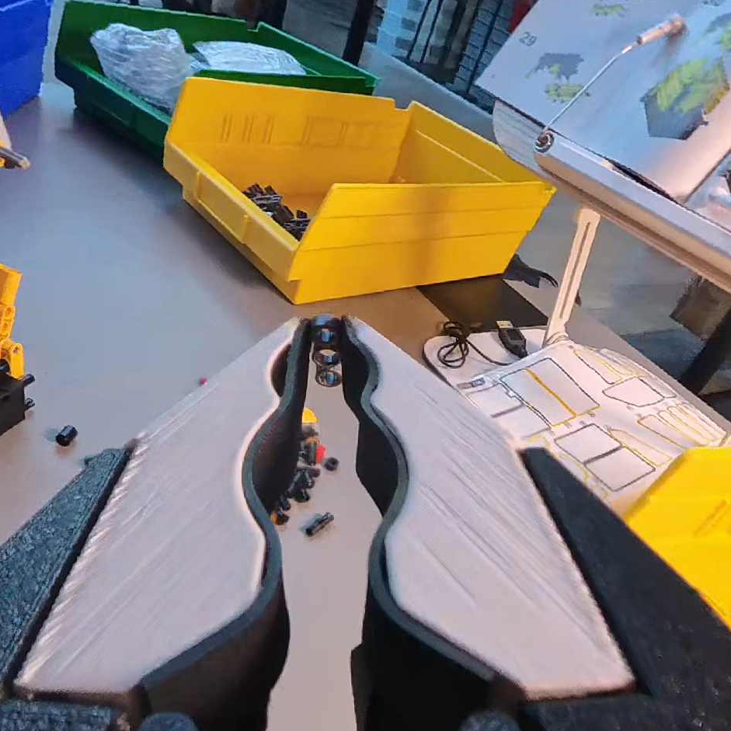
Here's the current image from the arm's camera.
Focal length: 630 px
The surface at (454, 512) lies at roughly 8.4 cm from the camera.
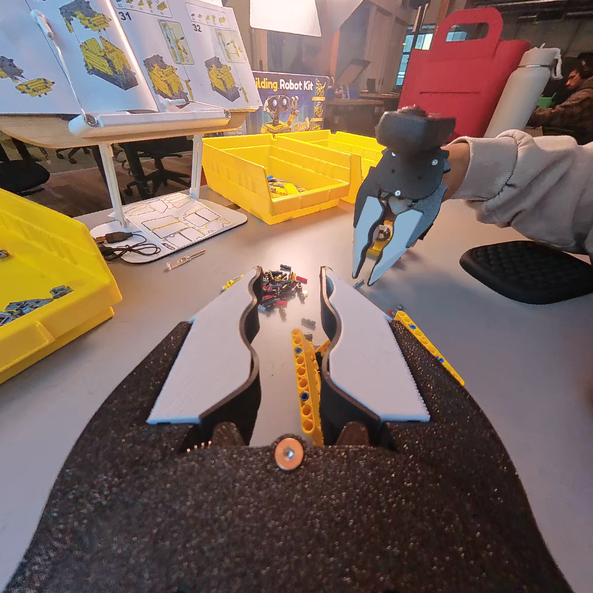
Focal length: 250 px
The kit box seen at (288, 96) lies at roughly 63.4 cm from the camera.
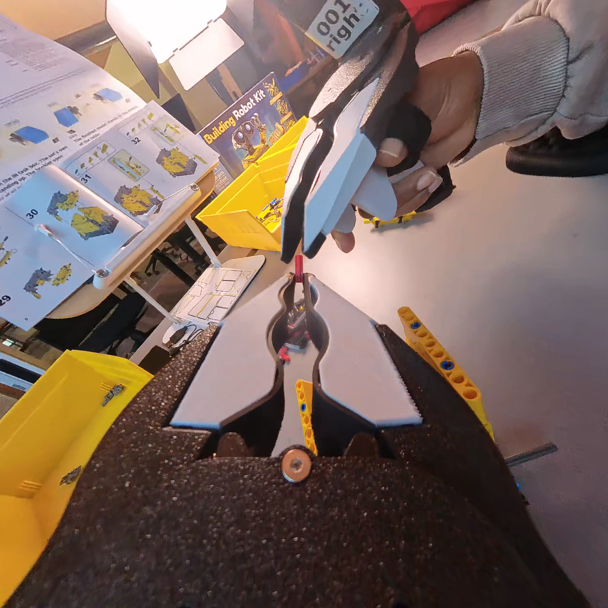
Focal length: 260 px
The surface at (376, 432) lies at roughly 6.3 cm from the camera.
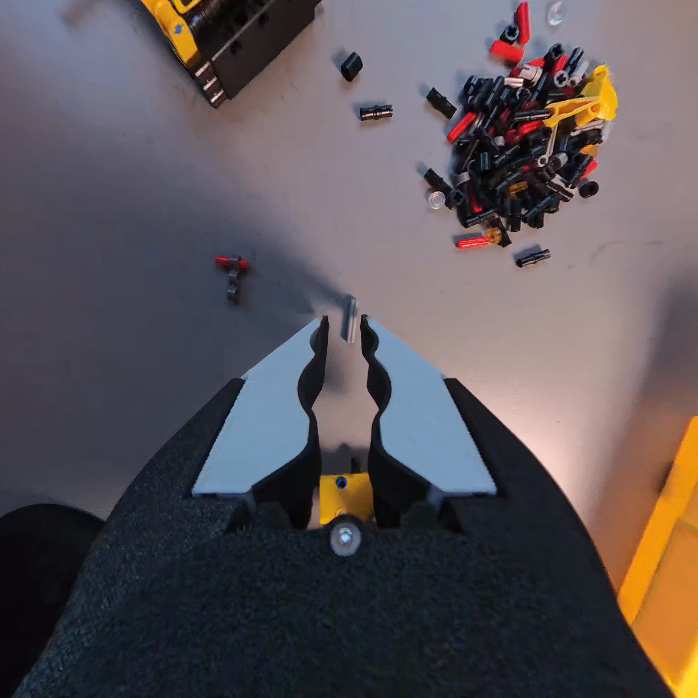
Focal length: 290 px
The small yellow block seen at (343, 491) lies at roughly 15.6 cm from the camera.
